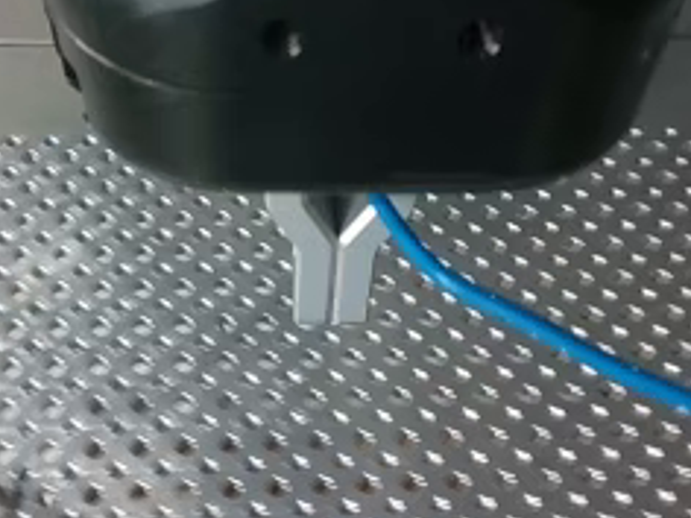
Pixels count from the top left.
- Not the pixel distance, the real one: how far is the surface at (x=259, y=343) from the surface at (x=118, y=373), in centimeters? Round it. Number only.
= 7
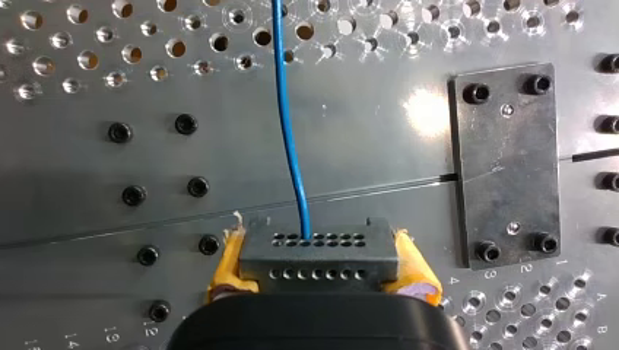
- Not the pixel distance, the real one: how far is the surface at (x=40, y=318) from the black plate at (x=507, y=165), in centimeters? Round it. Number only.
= 25
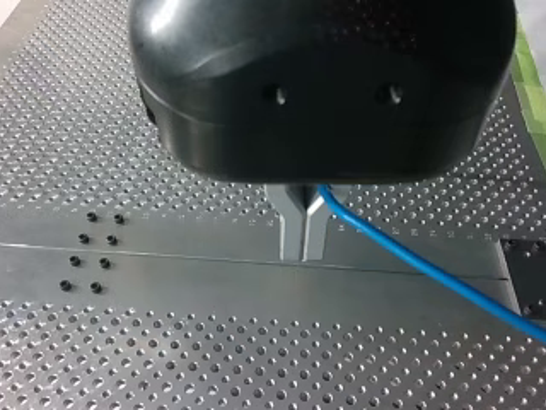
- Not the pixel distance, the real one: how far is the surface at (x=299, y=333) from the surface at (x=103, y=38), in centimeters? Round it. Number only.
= 58
